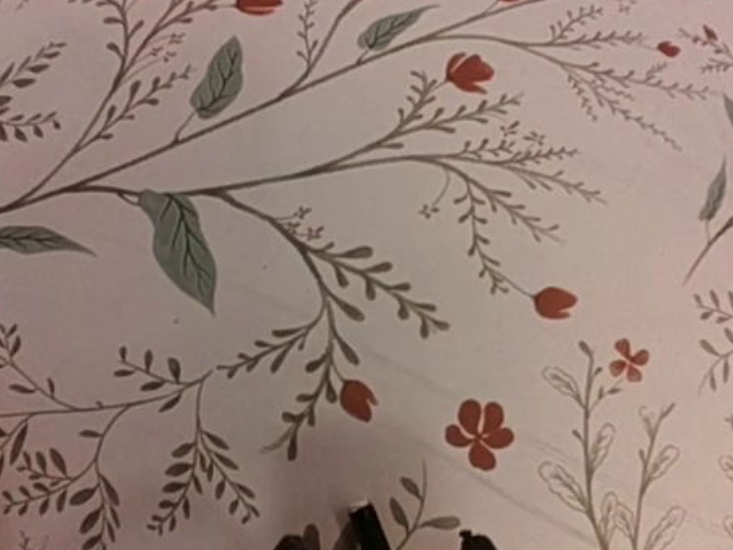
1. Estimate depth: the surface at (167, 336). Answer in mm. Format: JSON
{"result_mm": 133}
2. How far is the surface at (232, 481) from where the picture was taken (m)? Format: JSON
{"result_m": 0.124}
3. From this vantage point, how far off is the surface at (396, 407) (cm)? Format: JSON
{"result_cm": 13.0}
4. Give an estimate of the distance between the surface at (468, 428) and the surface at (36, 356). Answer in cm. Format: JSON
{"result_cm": 11.6}
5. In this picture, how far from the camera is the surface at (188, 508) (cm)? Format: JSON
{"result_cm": 12.1}
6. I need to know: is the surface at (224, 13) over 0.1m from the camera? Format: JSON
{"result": true}
